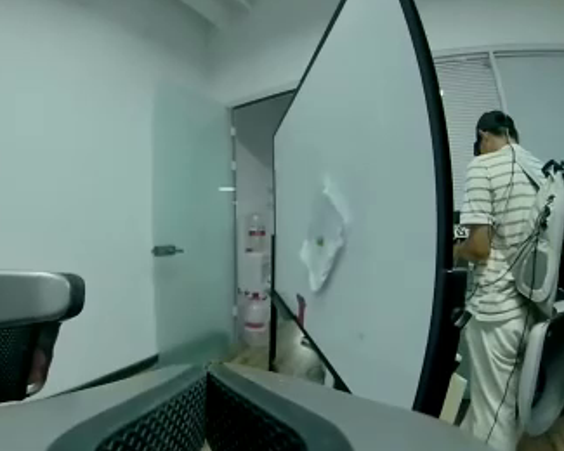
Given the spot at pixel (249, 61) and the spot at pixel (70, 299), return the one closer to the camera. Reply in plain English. It's the spot at pixel (70, 299).
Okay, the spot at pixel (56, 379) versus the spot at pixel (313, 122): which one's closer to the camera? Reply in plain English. I'd say the spot at pixel (313, 122).
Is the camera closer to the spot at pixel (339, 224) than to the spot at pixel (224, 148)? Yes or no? Yes.
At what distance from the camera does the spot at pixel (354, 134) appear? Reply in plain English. That's 529 mm.
